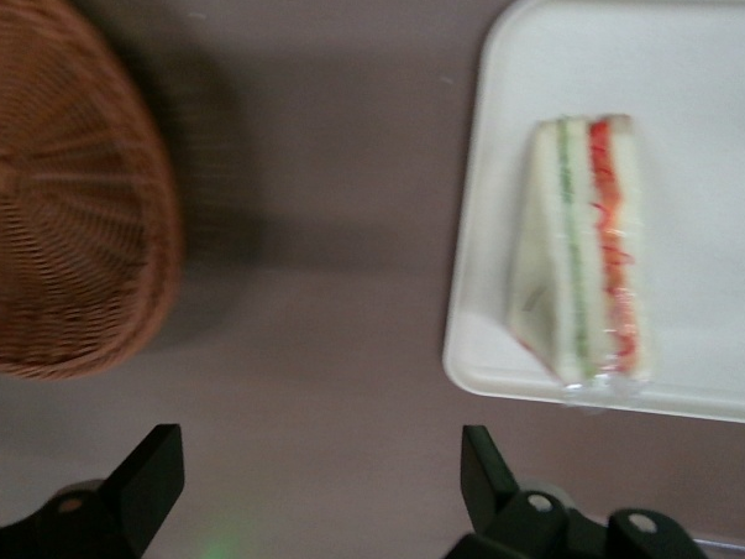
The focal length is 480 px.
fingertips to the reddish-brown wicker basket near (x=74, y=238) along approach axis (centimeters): 19.1
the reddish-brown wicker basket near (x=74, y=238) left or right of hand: left
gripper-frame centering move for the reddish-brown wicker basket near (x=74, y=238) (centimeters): 19.3 to the left, 5.1 up
